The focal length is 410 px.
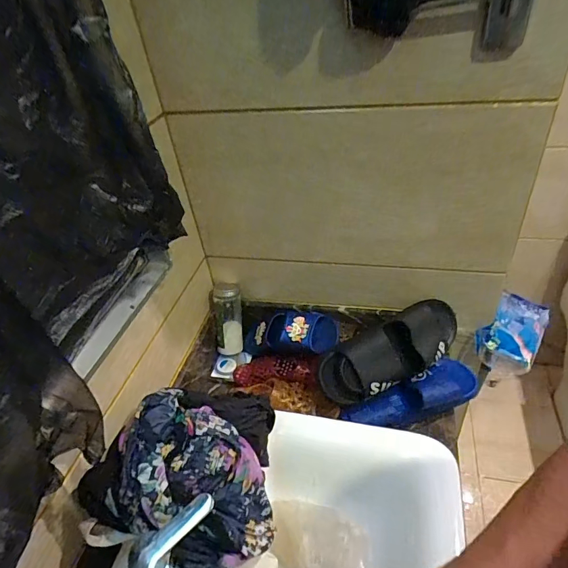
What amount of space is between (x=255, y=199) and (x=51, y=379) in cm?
47.8

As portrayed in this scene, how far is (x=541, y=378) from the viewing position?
158.5cm

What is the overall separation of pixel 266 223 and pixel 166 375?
349mm

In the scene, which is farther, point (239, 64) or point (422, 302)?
point (422, 302)

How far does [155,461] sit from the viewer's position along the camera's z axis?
503mm

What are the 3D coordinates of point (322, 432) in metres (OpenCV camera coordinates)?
(0.063, 0.245, 0.679)

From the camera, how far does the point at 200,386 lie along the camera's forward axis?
87.5 cm

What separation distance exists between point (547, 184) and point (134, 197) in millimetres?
1167

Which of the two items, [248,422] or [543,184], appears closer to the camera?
[248,422]

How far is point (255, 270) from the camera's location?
2.919 feet

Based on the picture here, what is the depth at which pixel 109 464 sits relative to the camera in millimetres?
570

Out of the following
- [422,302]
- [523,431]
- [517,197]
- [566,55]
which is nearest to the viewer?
[566,55]

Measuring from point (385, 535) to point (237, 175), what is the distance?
642 mm

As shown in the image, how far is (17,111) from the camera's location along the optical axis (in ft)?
1.38

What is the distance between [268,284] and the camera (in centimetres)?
90.7

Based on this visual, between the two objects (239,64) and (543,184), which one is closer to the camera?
(239,64)

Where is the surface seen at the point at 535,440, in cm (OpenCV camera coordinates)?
(89.7, 55.9, 146.7)

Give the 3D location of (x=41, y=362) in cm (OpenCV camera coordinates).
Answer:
(-25.9, 8.4, 43.9)

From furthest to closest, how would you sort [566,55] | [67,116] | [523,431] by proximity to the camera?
[523,431] → [566,55] → [67,116]

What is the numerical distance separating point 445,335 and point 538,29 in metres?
0.50

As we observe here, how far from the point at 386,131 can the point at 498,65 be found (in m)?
0.18

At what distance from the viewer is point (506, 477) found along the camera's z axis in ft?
4.41

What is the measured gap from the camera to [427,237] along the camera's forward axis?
0.77 metres
